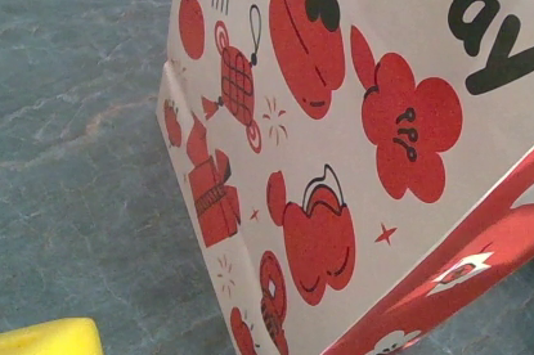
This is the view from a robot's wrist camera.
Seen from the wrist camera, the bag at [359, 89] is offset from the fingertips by 0.3 centimetres to the right.
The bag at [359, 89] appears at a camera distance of 15.0 centimetres.
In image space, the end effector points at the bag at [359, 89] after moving up.
